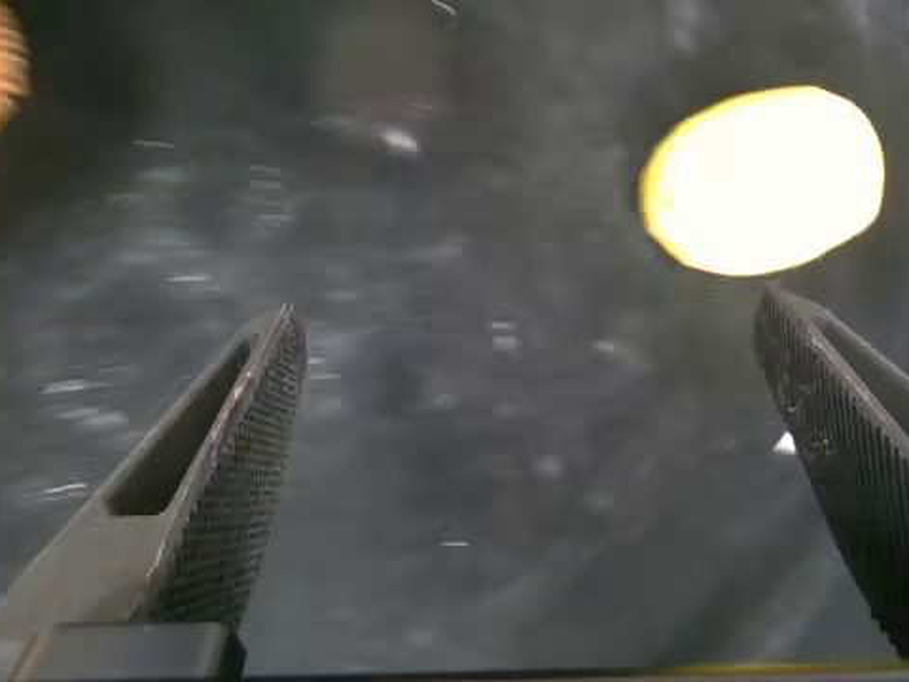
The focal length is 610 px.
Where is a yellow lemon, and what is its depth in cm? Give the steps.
Pixel: (764, 173)
Opposite edges: (642, 212), (881, 152)
Size in pixels = √((881 - 642)² + (212 - 152)²) = 246 px
Actual size ≈ 8.2 cm
Distance = focal length · actual size / size in pixels = 610 · 8.2 / 246 = 20.3 cm
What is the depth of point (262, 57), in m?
0.182
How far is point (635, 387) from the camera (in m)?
0.235
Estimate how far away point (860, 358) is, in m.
0.095
